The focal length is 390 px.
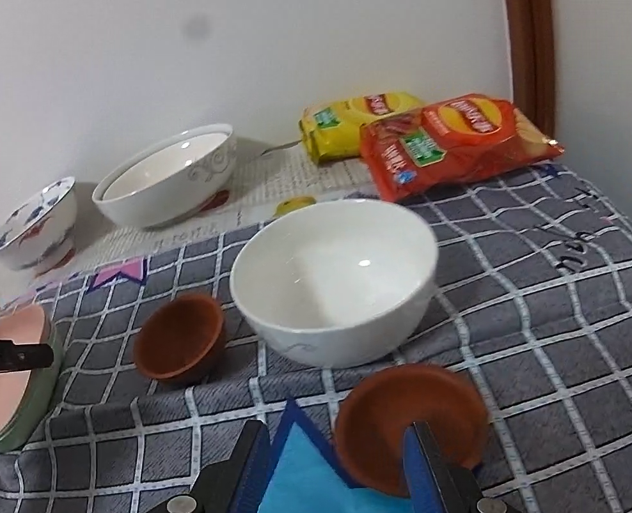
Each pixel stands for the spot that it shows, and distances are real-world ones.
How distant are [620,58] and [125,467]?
63.7cm

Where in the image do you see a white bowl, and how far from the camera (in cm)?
[335, 279], 27.0 cm

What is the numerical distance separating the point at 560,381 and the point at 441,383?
0.076 m

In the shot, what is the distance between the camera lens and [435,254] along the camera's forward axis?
0.207 metres

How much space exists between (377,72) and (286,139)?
0.550 ft

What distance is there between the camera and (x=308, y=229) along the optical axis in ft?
0.908

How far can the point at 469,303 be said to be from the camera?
235 millimetres

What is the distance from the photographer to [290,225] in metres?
0.274

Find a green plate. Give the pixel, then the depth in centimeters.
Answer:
[38,407], 23.8 centimeters

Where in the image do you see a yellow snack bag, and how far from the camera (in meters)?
[351, 124], 0.452 meters

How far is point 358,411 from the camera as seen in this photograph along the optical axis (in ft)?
0.587

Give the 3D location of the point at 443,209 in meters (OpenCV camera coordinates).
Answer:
(0.115, -0.045, 0.347)

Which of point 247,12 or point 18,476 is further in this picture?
point 247,12

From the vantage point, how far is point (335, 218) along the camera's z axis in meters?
0.276

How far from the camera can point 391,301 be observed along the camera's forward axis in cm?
24.6

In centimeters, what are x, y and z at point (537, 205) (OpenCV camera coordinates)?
(19.9, -5.5, 32.0)

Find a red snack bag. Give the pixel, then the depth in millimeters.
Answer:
[448, 146], 343 millimeters

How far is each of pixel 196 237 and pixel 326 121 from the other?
204 mm

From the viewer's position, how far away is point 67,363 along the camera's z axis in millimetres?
290

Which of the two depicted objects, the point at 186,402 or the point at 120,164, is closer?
the point at 186,402

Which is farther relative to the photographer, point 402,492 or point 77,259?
point 77,259
